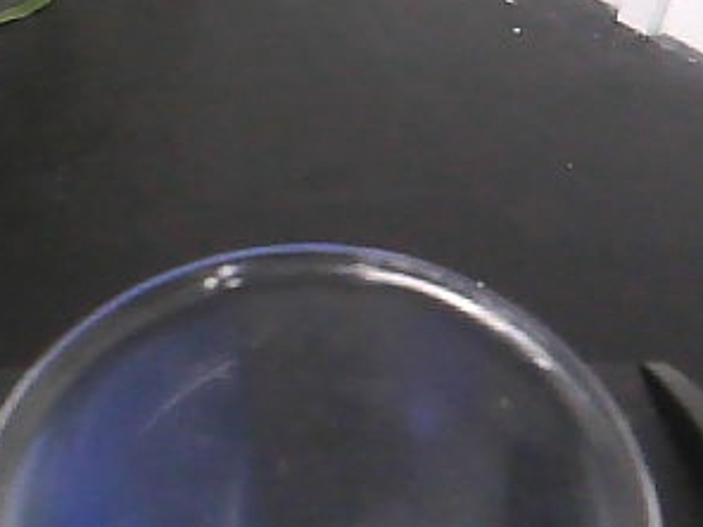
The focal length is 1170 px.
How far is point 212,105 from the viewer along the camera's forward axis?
26.24 inches

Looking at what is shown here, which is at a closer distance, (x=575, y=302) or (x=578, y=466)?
(x=578, y=466)

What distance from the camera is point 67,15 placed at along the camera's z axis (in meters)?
0.718

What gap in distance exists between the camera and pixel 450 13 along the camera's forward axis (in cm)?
79.8

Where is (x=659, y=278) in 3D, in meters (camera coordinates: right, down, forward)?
(0.154, 0.007, 0.606)

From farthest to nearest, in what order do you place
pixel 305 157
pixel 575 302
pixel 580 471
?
pixel 305 157, pixel 575 302, pixel 580 471

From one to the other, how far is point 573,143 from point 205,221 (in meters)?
0.234

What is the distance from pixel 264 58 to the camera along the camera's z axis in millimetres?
717

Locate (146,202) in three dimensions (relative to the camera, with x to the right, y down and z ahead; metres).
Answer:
(-0.104, -0.030, 0.591)

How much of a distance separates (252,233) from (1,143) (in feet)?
0.479

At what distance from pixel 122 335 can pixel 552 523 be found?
0.043m

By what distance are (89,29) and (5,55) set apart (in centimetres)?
5.9

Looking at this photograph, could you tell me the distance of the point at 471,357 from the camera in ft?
0.379

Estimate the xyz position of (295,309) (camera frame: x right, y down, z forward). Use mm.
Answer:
(-5, 4, 116)

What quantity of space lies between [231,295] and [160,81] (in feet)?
1.907

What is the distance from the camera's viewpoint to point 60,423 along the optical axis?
109 millimetres

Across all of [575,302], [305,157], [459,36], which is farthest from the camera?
[459,36]

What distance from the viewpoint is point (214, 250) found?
56.2 cm

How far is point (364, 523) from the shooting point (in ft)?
0.398

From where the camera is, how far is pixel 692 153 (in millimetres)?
705

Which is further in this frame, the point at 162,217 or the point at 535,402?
the point at 162,217

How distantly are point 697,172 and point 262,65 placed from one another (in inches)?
10.34

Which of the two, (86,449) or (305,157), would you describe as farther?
(305,157)
